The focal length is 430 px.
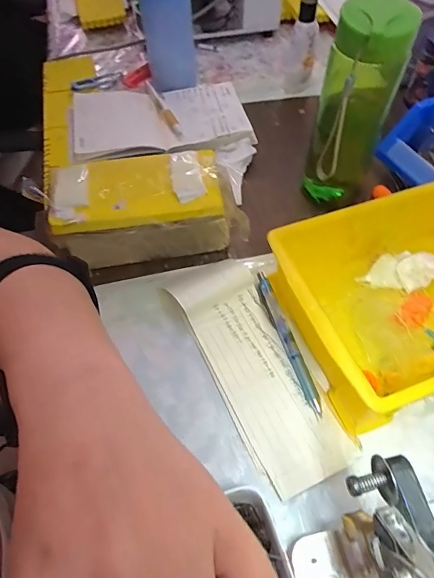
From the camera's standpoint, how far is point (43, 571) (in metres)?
0.12

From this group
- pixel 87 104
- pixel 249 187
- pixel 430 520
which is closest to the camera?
pixel 430 520

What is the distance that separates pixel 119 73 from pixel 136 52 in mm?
61

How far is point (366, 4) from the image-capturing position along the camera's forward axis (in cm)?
35.5

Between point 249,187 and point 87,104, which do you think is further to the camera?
point 87,104

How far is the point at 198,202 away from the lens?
1.248ft

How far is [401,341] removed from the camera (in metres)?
0.38

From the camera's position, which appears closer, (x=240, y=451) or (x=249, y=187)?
(x=240, y=451)

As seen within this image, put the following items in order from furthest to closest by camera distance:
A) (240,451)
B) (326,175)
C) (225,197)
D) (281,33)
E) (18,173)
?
1. (18,173)
2. (281,33)
3. (326,175)
4. (225,197)
5. (240,451)

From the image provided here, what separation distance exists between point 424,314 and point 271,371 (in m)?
0.15

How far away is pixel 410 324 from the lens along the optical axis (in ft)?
1.27

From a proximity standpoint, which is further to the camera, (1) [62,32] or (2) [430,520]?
(1) [62,32]

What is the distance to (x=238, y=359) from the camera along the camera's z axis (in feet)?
1.26

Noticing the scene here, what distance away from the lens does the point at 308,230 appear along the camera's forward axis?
0.39m

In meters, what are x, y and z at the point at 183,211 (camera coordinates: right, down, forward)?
(-0.030, -0.069, 0.382)

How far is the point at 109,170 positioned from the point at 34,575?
347mm

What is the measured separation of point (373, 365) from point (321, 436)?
0.08m

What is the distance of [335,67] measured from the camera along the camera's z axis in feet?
1.33

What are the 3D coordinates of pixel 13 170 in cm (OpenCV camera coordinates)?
(-39.7, -23.0, 83.2)

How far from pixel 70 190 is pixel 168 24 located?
382 millimetres

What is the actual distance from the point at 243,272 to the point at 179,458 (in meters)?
0.27

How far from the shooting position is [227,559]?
0.436ft

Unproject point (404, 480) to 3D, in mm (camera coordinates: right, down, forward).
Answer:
(91, 94, 207)
